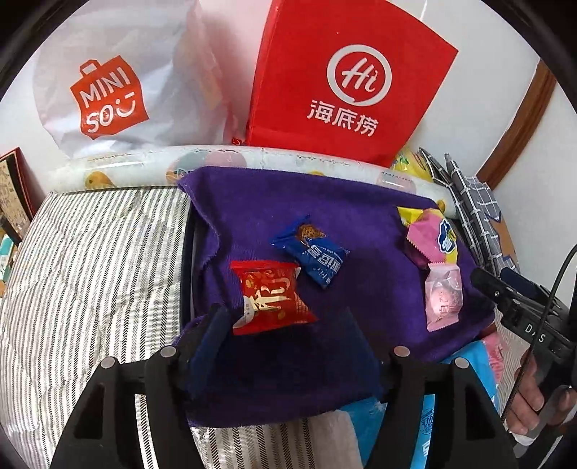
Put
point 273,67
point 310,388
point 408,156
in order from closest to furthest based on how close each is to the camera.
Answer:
point 310,388 < point 273,67 < point 408,156

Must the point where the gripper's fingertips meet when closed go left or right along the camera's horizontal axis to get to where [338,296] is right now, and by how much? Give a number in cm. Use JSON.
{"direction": "right", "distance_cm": 4.5}

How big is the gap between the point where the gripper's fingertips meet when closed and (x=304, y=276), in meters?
0.055

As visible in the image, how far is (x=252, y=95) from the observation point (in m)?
0.249

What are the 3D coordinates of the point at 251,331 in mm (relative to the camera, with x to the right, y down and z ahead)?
(-20, 47, 125)

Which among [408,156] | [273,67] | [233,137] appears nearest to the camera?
[273,67]

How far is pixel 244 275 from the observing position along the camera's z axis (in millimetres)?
142

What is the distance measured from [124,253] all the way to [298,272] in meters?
0.153

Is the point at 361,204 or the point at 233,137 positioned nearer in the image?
the point at 361,204

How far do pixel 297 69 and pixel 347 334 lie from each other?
254 mm

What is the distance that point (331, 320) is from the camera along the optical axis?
16.1 cm

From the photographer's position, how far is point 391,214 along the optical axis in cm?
26.5

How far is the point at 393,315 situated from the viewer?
0.181 meters

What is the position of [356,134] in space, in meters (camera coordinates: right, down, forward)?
(0.096, -0.156, 0.256)

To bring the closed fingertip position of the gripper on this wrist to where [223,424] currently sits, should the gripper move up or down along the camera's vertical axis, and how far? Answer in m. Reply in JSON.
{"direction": "down", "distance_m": 0.061}

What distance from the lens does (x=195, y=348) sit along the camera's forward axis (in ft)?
0.246

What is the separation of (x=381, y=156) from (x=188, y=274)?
299 mm

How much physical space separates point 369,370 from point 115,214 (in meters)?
0.248

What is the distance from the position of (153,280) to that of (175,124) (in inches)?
6.29

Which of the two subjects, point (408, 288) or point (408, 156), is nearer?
point (408, 288)

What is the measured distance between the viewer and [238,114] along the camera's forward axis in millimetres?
297

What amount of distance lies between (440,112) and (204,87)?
455mm

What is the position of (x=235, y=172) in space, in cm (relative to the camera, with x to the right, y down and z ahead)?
(-4.8, -7.6, 19.9)

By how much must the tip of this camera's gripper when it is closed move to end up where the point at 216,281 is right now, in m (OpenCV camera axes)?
(-0.049, -0.013, 0.023)

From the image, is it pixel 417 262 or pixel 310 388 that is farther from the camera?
pixel 417 262

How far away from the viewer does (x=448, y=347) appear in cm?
14.4

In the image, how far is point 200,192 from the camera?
0.175 m
